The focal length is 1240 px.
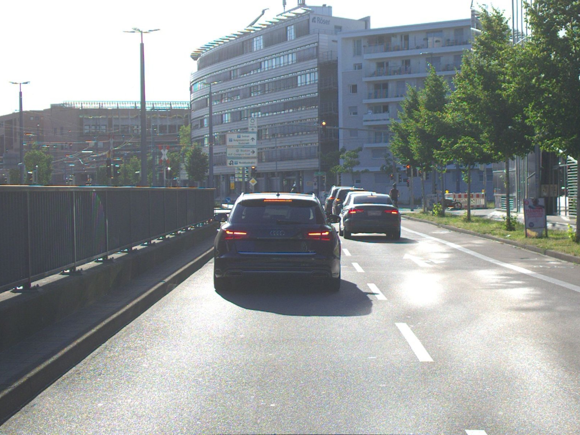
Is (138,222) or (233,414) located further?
(138,222)

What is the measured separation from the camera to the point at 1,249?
10.7 metres

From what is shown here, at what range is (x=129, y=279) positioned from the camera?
53.4 feet

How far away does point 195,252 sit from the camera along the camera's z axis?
22.4 meters

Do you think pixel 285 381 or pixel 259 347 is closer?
pixel 285 381

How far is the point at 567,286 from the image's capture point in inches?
696

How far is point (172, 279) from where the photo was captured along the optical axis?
17170 mm

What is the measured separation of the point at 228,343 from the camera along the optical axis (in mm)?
11300

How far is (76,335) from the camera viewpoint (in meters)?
10.6

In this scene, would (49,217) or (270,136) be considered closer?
(49,217)

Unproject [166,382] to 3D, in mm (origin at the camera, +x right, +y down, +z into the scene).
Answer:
(-905, 1209, 9154)

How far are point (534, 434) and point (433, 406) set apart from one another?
0.94 m

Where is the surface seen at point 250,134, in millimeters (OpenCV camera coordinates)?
(-2519, -5254, 79124)

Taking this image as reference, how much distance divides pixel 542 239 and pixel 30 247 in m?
22.0

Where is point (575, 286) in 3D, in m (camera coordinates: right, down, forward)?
(4.07, 0.98, 17.65)

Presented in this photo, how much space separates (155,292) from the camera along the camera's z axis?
15.3 metres

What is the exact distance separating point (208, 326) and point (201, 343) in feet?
4.70

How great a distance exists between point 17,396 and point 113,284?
7.21m

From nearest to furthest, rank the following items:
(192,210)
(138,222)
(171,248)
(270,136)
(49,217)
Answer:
(49,217) < (138,222) < (171,248) < (192,210) < (270,136)

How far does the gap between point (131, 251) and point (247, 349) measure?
22.3 feet

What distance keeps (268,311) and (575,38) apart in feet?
62.3

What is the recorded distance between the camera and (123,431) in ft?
23.9

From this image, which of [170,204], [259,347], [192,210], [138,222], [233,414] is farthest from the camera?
[192,210]
